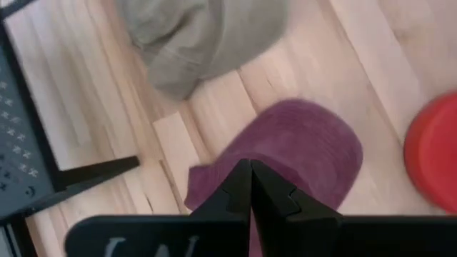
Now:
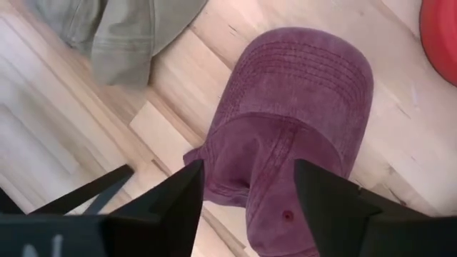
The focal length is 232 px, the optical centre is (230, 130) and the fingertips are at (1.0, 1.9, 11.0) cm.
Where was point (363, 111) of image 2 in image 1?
[347, 184]
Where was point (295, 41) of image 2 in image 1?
[316, 115]
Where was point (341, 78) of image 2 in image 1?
[340, 155]
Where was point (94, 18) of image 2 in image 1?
[166, 33]
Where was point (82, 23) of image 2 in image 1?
[154, 33]
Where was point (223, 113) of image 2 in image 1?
[239, 146]
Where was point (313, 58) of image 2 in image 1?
[325, 132]
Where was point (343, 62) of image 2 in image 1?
[345, 144]
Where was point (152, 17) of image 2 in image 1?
[213, 52]
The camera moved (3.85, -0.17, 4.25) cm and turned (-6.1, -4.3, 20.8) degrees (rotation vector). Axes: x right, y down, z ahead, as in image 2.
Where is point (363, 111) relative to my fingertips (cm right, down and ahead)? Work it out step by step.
Match in image 1: (347, 184)
Lens distortion: small
Corrected for the turn = (347, 184) rotated by (6.1, 4.3, -20.8) degrees = (376, 111)
Disparity in x = 376 - 363 = 13 px
Pixels from centre = 376 - 230 = 146 px
Depth = (focal length * move right - pixels from centre * move ahead) / disparity = (232 * 3.85 - 146 * 4.25) / 13 = (893.2 - 620.5) / 13 = 272.7 / 13 = 21.0 cm
Right of the camera ~ 12.2 cm
Down from the camera ~ -1.8 cm
From the fingertips = (right, down, depth) - fingertips = (12.2, -1.8, 21.0) - (1.0, 1.9, 11.0) = (11.2, -3.7, 10.0) cm
Between the fingers? no
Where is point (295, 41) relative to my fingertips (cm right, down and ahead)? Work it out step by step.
Match in image 1: (316, 115)
Lens distortion: small
Corrected for the turn = (316, 115) rotated by (6.1, 4.3, -20.8) degrees = (322, 55)
Disparity in x = 322 - 295 = 27 px
Pixels from centre = 322 - 230 = 92 px
Depth = (focal length * move right - pixels from centre * move ahead) / disparity = (232 * 3.85 - 92 * 4.25) / 27 = (893.2 - 391) / 27 = 502.2 / 27 = 18.6 cm
Right of the camera ~ 5.3 cm
Down from the camera ~ -7.3 cm
From the fingertips = (right, down, depth) - fingertips = (5.3, -7.3, 18.6) - (1.0, 1.9, 11.0) = (4.3, -9.2, 7.6) cm
Between the fingers? no
